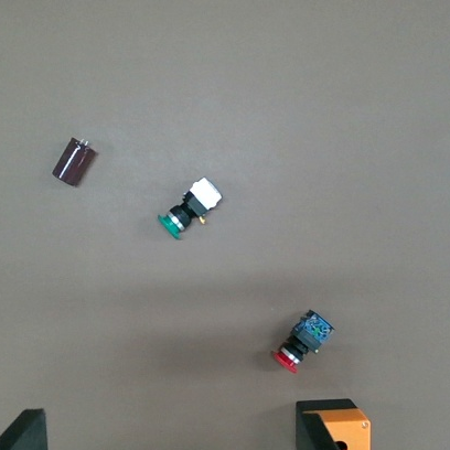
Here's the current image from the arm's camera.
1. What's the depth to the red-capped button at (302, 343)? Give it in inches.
21.4 in
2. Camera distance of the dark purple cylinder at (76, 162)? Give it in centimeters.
51.0 cm
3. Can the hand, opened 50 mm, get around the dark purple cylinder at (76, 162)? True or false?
True
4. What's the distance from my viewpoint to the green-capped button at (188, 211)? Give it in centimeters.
52.1 cm
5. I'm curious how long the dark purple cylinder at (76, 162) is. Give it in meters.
0.053 m
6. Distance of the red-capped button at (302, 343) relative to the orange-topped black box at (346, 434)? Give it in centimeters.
11.9 cm
